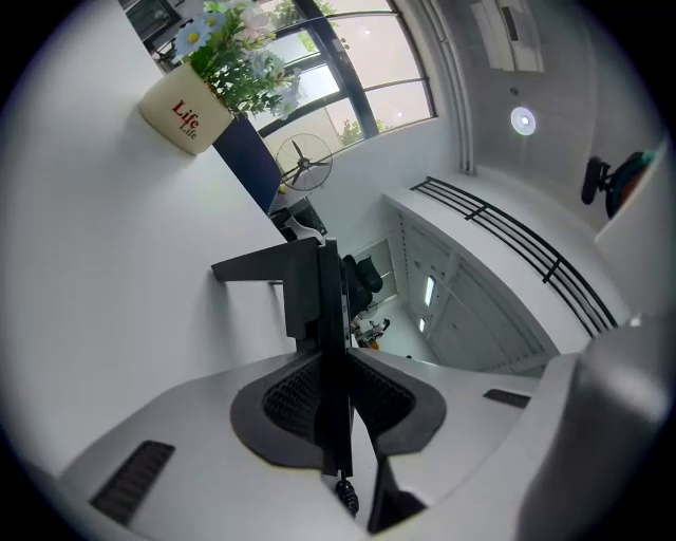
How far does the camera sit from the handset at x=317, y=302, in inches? Close to 4.0 in.
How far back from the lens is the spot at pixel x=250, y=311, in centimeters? Depth: 14.7 cm.
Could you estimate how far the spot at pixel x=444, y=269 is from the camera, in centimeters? 290.4 cm, roughly.
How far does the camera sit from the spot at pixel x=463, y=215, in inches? Approximately 91.2 in.
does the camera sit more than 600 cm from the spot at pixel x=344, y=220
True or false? false
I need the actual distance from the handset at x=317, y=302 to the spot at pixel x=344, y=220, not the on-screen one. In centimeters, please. Just about 354.5 cm.
